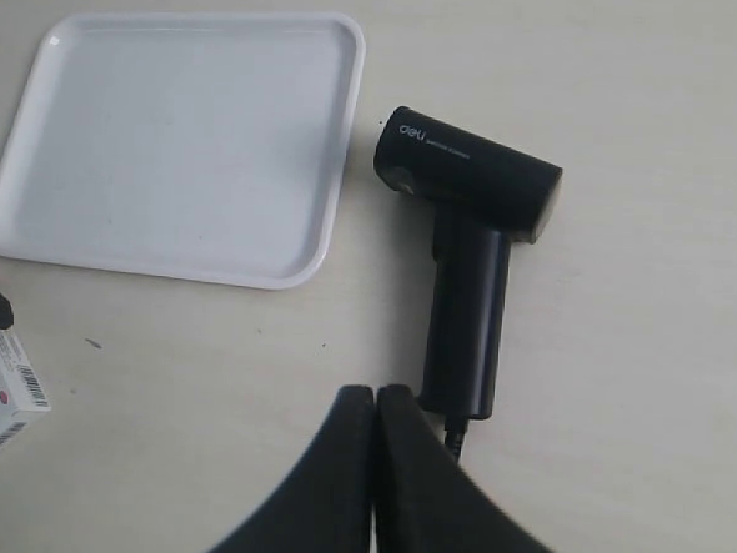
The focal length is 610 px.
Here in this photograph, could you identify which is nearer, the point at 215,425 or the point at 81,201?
the point at 215,425

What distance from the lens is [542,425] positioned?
334 millimetres

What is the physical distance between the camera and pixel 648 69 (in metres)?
0.369

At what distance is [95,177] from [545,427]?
0.352 m

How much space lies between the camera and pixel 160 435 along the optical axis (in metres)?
0.389

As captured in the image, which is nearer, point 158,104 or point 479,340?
point 479,340

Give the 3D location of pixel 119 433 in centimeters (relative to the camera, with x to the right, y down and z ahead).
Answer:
(-15.8, 10.0, 39.6)

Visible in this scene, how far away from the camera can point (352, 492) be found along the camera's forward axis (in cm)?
8.0

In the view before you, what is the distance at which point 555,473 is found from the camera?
0.326m

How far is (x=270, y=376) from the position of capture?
380 mm

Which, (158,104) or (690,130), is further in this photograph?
(158,104)

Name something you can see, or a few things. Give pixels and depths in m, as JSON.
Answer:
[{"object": "white tray", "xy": [175, 149], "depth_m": 0.440}, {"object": "scanner", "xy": [467, 235], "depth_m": 0.330}]

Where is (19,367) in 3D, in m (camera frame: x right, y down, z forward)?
(-0.231, 0.060, 0.415)

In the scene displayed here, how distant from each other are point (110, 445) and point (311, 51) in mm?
294

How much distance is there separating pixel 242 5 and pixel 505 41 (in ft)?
0.649

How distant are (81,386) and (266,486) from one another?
14.7cm

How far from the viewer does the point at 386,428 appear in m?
0.098

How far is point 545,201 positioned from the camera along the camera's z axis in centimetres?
30.9
